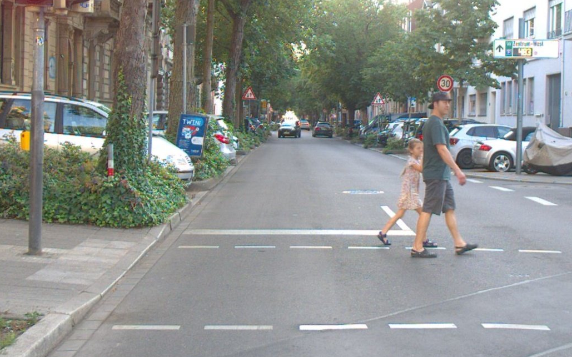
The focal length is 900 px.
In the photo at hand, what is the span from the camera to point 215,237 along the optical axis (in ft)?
37.7

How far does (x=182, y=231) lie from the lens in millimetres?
12086

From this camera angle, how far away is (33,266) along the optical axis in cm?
882

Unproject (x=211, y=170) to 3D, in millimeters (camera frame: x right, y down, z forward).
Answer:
(-1642, -167, 19815)

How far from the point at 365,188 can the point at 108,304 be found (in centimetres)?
1160

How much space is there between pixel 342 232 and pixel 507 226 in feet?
8.28

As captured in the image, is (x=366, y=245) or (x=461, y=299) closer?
(x=461, y=299)

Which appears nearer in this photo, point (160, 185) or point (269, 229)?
point (269, 229)

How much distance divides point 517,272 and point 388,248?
6.11 ft

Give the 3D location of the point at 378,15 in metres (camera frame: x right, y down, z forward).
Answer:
(6.75, -11.34, 64.74)

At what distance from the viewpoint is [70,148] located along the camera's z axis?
574 inches

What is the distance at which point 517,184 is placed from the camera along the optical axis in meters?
20.9

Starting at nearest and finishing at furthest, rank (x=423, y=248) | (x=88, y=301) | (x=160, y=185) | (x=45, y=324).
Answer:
(x=45, y=324) < (x=88, y=301) < (x=423, y=248) < (x=160, y=185)

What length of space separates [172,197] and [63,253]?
3.95m

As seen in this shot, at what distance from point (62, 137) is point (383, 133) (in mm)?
34727

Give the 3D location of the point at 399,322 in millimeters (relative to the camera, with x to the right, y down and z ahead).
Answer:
(860, 1031, 6804)

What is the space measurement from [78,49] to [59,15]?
25.4 meters

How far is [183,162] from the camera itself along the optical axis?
16.4 m

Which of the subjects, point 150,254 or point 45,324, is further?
point 150,254

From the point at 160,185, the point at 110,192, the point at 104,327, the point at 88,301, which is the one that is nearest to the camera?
the point at 104,327

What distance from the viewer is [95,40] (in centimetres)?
3683

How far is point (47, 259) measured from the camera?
30.3 feet

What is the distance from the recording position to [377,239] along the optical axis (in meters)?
11.3
